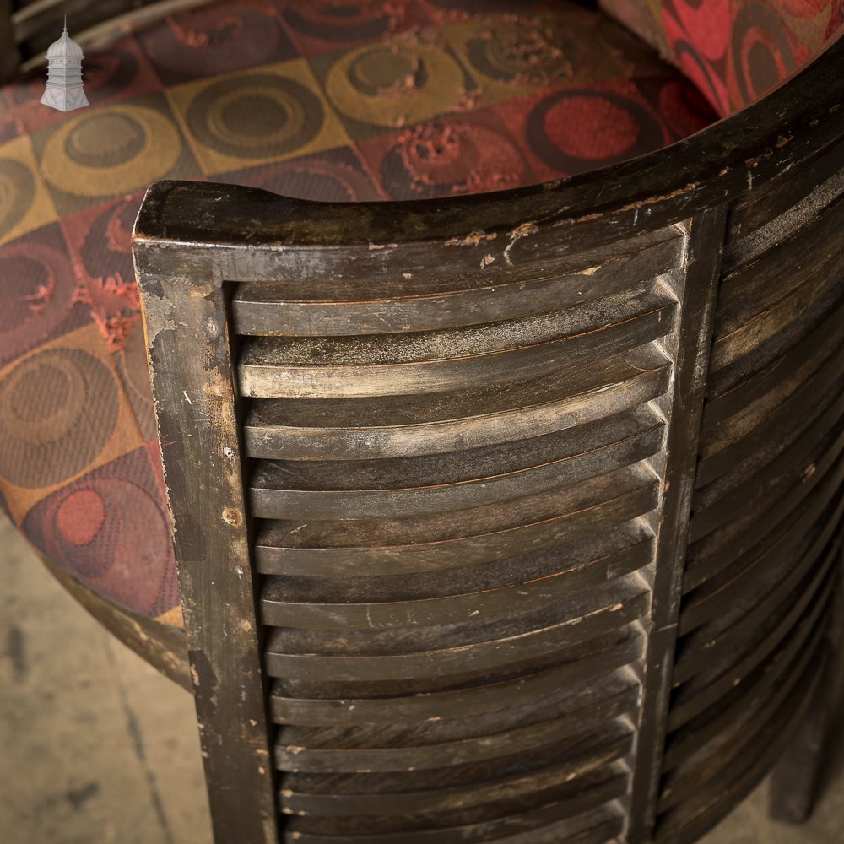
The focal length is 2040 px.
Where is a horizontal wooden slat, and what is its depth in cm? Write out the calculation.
Location: (441, 295)
Opposite edges: (235, 319), (678, 265)
Size in the image = √((678 - 235)² + (319 - 265)²) = 446 px
Actual size ≈ 19.0 cm
Distance = focal length × actual size / size in the image = 2040 × 19.0 / 446 = 86.9 cm
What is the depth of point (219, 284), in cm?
85.0
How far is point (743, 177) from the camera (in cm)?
86.7
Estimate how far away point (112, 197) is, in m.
1.187
